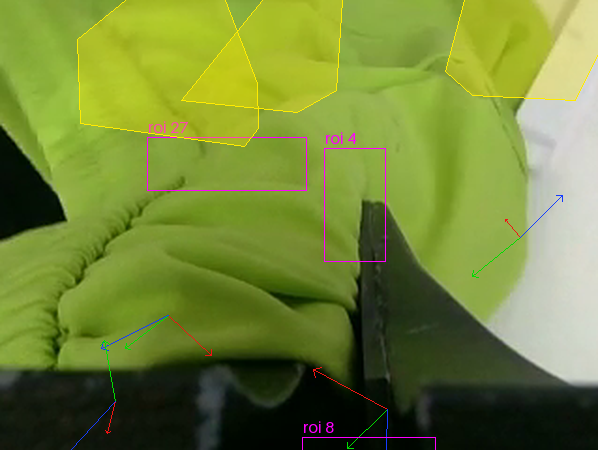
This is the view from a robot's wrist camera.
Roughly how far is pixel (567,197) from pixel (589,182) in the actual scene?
They're about 1.8 cm apart.
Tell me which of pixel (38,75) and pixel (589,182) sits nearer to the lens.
Looks like pixel (38,75).
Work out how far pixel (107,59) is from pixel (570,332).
About 27.8 cm.
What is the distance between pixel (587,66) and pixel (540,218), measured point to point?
I get 10.5 cm.
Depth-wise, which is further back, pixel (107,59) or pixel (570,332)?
I think pixel (570,332).
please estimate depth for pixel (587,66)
The camera is 44.9 cm from pixel (587,66).
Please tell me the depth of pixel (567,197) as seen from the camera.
Maybe 43.3 cm.
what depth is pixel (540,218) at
It's about 43.0 cm away.
